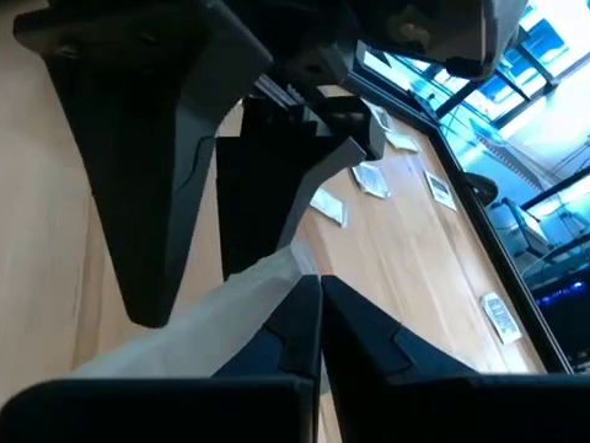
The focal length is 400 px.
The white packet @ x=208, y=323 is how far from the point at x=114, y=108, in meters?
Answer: That's roughly 0.063 meters.
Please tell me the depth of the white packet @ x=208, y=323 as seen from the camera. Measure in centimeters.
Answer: About 11.3 centimeters from the camera.
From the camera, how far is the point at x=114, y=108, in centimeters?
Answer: It's 9.9 centimeters away.
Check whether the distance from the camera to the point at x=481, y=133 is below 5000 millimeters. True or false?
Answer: True
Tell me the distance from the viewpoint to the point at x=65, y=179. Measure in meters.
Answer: Around 0.224 meters.
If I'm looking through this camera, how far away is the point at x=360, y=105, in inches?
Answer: It's about 6.8 inches away.
